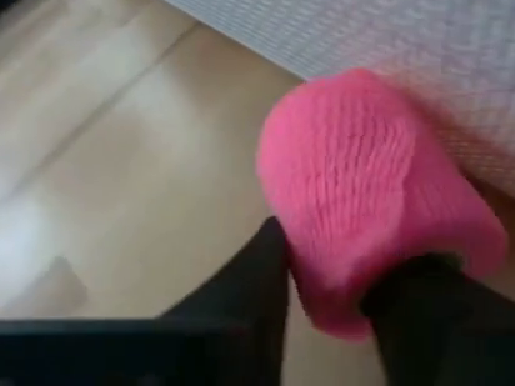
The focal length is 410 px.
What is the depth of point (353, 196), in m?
0.083
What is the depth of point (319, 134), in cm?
9.3
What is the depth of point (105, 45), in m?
0.211
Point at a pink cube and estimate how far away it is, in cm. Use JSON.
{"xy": [366, 191], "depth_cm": 8.2}
